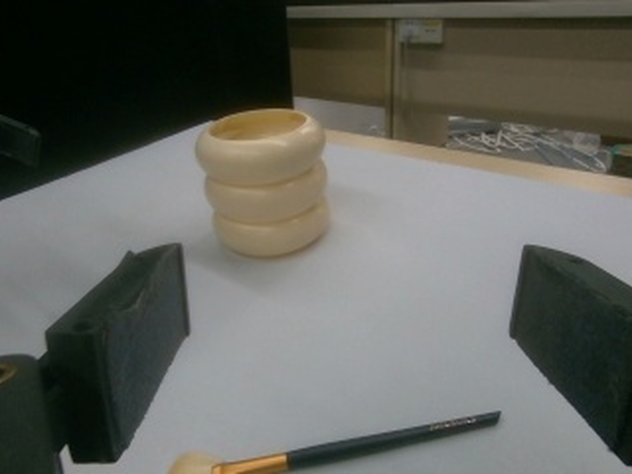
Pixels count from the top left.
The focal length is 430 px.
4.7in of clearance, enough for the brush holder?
yes
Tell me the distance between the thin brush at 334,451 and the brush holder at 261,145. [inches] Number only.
7.9
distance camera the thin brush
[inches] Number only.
8.0
